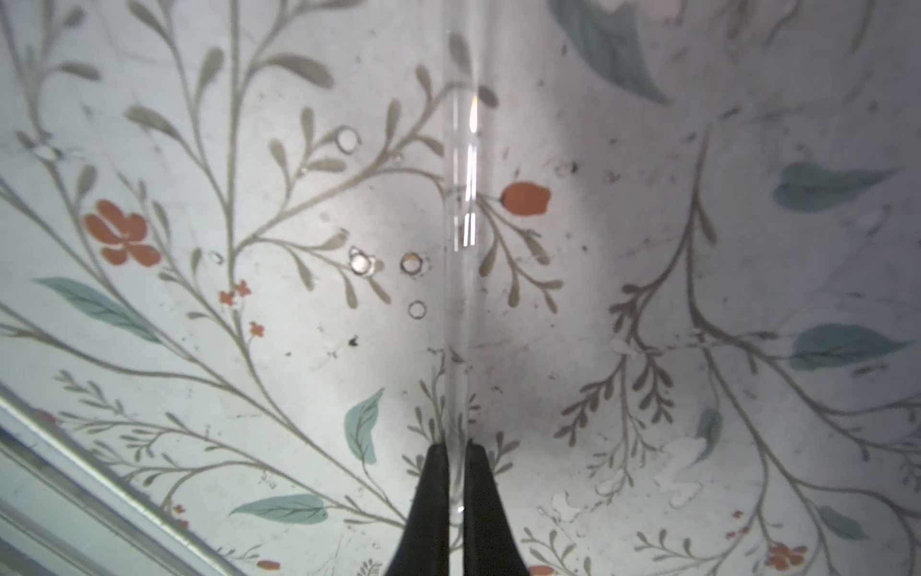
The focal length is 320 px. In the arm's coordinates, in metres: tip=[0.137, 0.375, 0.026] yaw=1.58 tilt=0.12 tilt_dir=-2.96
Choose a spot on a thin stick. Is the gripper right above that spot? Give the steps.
Thin stick: at (461, 250)
Going straight down, the gripper lands at: (454, 444)
Offset right in the image ≈ 0.003 m
Offset up in the image ≈ 0.059 m
Image right, in the arm's axes = (cos(yaw), sin(yaw)) = (cos(1.58), sin(1.58)) = (-0.009, 1.000)
Image up, in the arm's axes = (-sin(yaw), cos(yaw)) = (-1.000, -0.009)
Move = offset right × image right + offset up × image up = 0.003 × (-0.009, 1.000) + 0.059 × (-1.000, -0.009) = (-0.059, 0.002) m
Target = tip + move = (0.137, 0.375) + (-0.059, 0.002) = (0.078, 0.377) m
Length of the move = √((-0.059)² + 0.002²) = 0.059 m
Lined up (within 0.02 m)? 0.059 ≥ 0.02, so no
